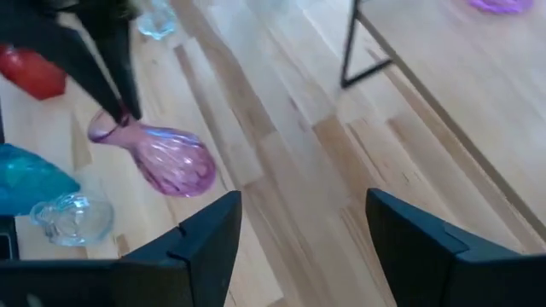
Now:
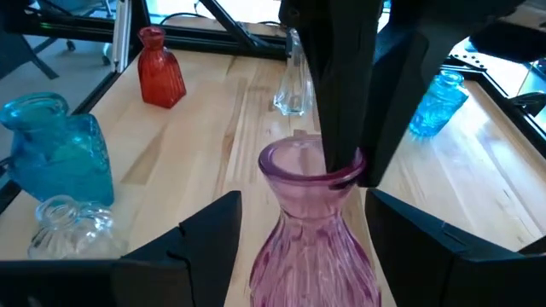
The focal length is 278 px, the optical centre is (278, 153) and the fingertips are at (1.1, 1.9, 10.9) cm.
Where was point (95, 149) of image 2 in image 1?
[30, 164]
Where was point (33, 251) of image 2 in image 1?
[53, 239]
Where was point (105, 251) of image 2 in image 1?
[98, 217]
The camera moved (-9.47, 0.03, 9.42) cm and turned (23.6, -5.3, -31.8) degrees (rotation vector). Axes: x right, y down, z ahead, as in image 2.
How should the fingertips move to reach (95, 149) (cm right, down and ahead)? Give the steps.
Same point in image 1: (30, 164)
Lens distortion: small, but the shift is too small to rely on once the turn is undone
Estimated depth ≈ 25.8 cm
Right of the camera ≈ -17.2 cm
Down from the camera ≈ -0.3 cm
Offset = (right, down, depth) − fingertips = (-17.2, -0.3, 25.8) − (1.1, 1.9, 10.9) = (-18.3, -2.2, 14.9) cm
Between the fingers? no
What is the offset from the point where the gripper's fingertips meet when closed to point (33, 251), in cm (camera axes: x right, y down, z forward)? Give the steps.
Same point in image 1: (53, 239)
Lens distortion: small, but the shift is too small to rely on once the turn is undone
Estimated depth ≈ 21.9 cm
Right of the camera ≈ -19.6 cm
Down from the camera ≈ 7.9 cm
Offset = (right, down, depth) − fingertips = (-19.6, 7.9, 21.9) − (1.1, 1.9, 10.9) = (-20.7, 6.0, 11.0) cm
Between the fingers? no
